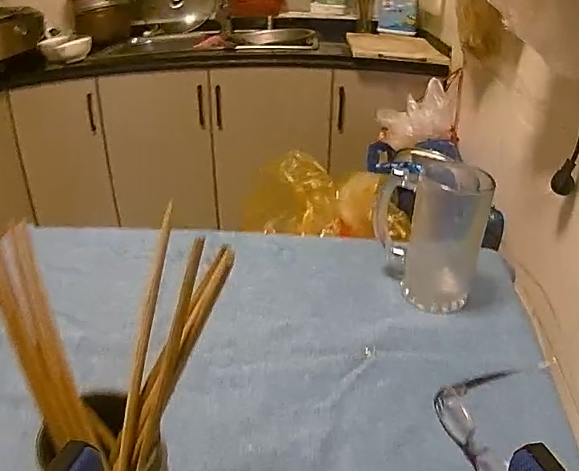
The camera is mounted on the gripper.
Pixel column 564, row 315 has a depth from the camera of 64.0 cm.
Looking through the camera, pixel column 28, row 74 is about 143.1 cm away.
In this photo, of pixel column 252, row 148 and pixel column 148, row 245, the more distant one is pixel column 252, row 148.
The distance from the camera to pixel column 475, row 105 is 110.9 cm.
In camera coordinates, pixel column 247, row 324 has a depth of 49.6 cm.
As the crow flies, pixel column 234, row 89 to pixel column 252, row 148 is 20.2 cm.
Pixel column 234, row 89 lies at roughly 143.3 cm from the camera.
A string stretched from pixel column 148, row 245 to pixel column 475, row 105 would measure 86.4 cm.
